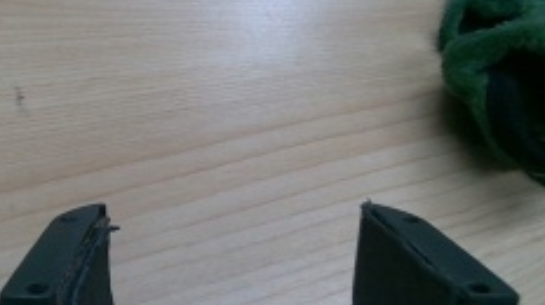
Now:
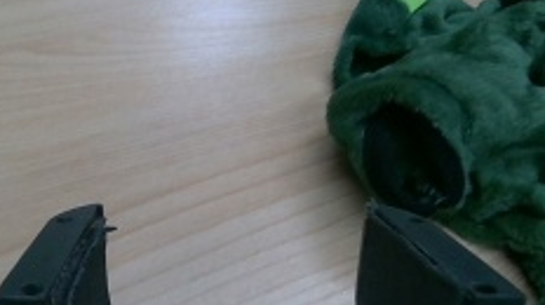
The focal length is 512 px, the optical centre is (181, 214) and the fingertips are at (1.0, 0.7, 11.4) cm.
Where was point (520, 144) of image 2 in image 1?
out of view
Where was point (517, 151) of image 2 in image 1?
out of view
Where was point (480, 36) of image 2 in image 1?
out of view
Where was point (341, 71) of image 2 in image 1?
[449, 29]
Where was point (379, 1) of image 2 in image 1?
out of view
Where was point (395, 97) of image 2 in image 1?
[527, 42]
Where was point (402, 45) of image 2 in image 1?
[518, 7]
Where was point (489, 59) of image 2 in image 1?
out of view
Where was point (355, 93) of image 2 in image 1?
[479, 40]
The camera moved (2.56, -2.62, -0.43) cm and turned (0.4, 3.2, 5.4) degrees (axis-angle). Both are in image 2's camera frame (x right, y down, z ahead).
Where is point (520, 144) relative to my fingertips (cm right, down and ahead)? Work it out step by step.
Match in image 1: out of view, so can't triangulate
Depth by eye ≈ 20.0 cm
Right of the camera ≈ 13.4 cm
Down from the camera ≈ -2.8 cm
From the fingertips = (right, down, depth) - fingertips = (13.4, -2.8, 20.0) - (1.0, 0.7, 11.4) = (12.4, -3.5, 8.6) cm
Is that point where the fingertips would close? no
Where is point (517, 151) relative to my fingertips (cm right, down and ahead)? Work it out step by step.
Match in image 1: out of view, so can't triangulate
Depth by eye ≈ 20.2 cm
Right of the camera = (x - centre x) · depth / focal length = (517 - 181) · 20.2 / 512 = 13.3 cm
Down from the camera = (y - centre y) · depth / focal length = (151 - 214) · 20.2 / 512 = -2.5 cm
From the fingertips = (right, down, depth) - fingertips = (13.3, -2.5, 20.2) - (1.0, 0.7, 11.4) = (12.3, -3.2, 8.8) cm
Is that point where the fingertips would close? no
